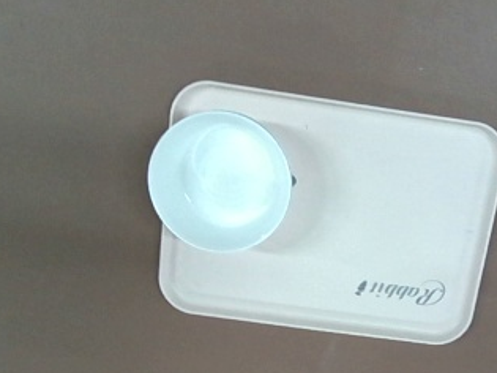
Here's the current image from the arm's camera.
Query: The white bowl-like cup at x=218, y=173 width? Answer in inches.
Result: 4.6 in.
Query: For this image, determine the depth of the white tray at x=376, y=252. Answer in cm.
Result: 58.9 cm.
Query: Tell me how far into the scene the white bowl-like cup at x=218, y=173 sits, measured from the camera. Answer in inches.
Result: 21.6 in.
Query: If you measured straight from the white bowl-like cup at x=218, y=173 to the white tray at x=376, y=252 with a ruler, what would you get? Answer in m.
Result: 0.165 m.
